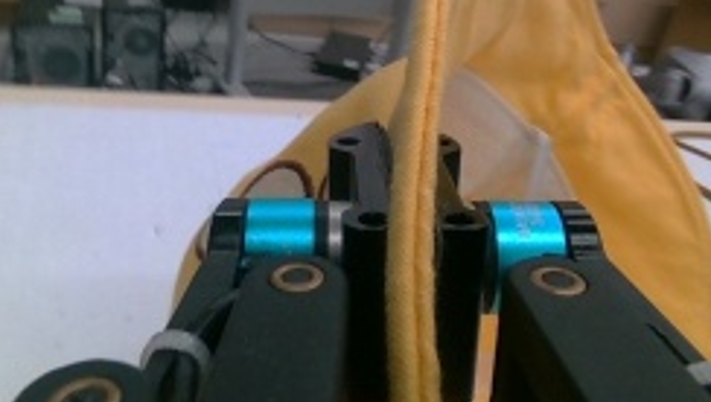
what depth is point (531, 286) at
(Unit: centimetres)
7.3 centimetres.

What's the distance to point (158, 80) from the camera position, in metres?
1.639 metres.

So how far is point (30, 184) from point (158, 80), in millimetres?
1411 millimetres.

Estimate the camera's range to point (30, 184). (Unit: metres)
0.310 metres.

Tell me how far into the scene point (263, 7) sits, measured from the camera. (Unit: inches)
73.3 inches.

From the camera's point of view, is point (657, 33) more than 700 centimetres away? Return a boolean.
False

